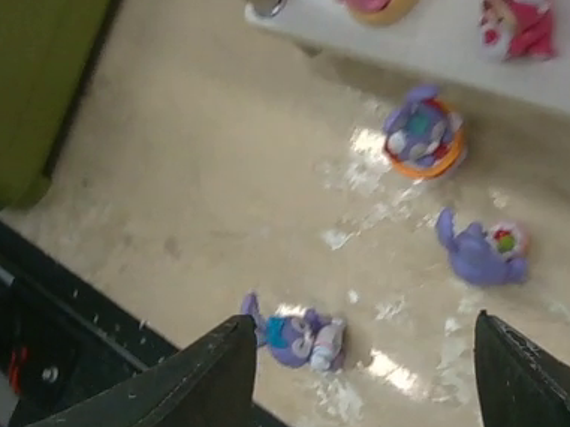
Which direction, left or right, aligns the end effector with the purple-blue bunny at (483,256)?
=> right
